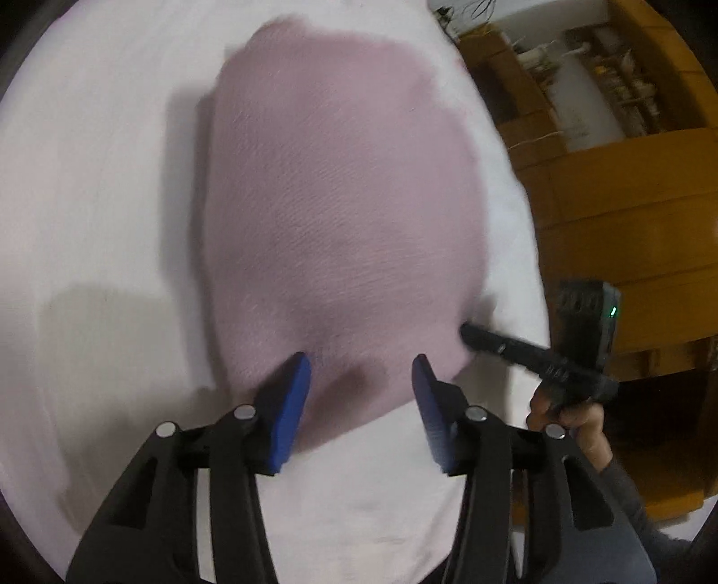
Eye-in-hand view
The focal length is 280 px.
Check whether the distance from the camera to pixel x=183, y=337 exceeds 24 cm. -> No.
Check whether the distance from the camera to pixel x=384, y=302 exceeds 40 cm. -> No.
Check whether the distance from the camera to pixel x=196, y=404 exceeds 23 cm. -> No.
